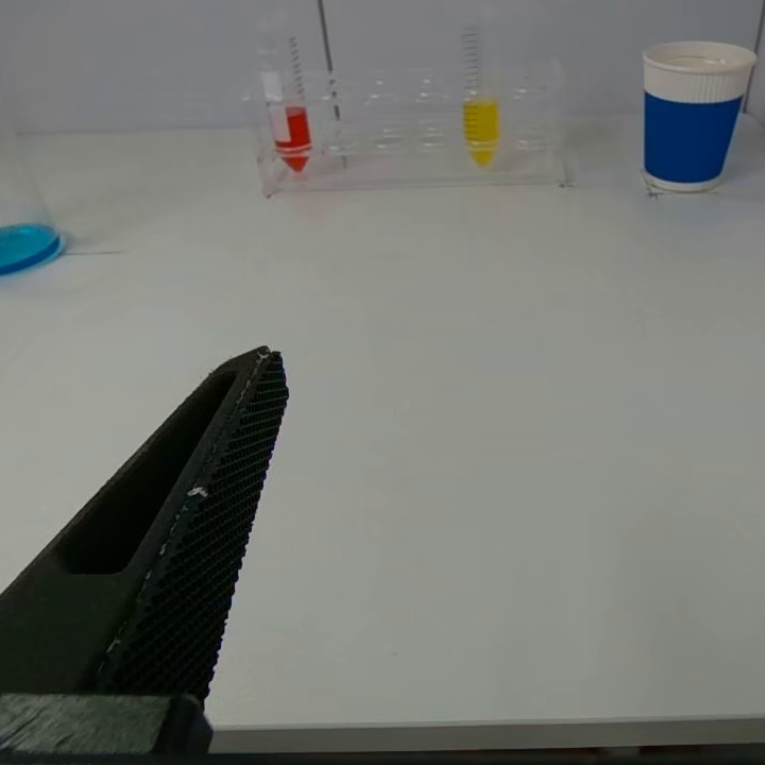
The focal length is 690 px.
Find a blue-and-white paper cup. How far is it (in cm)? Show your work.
Pixel: (697, 72)
Edges: (645, 116), (736, 116)
Size in pixels = 736 - 645 = 91 px
Physical size ≈ 6.3 cm
Distance = focal length * physical size / size in pixels = 690 * 6.3 / 91 = 47.8 cm
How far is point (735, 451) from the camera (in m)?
0.306
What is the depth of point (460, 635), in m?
0.240
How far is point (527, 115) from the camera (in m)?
0.560
